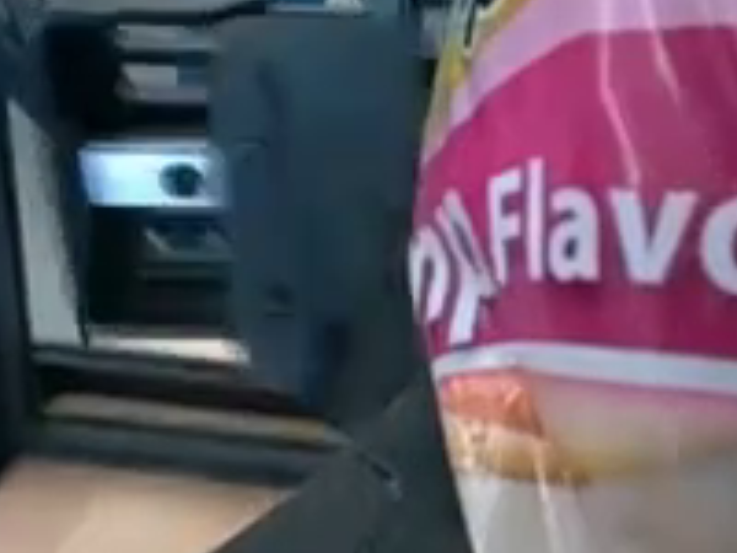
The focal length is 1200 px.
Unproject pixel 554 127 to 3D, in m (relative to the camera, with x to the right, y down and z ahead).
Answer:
(0.011, -0.009, 0.068)

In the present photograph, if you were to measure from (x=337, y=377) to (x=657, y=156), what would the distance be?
0.125 meters

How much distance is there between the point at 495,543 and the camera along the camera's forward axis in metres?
0.069

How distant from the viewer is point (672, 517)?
6.3cm

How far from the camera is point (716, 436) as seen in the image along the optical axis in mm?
62

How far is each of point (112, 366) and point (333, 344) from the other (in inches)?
19.62

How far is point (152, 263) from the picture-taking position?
20.1cm

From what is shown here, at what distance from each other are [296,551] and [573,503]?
0.049ft

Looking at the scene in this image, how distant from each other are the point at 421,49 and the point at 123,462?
500 mm

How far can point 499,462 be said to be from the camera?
0.069 metres

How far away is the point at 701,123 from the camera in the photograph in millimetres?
63

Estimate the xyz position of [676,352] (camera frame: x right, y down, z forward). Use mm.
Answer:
(17, 4, 63)

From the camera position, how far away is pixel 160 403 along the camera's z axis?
0.654 metres

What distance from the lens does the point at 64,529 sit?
596mm

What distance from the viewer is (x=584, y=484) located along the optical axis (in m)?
0.065

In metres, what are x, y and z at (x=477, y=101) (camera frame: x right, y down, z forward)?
(0.007, -0.011, 0.073)
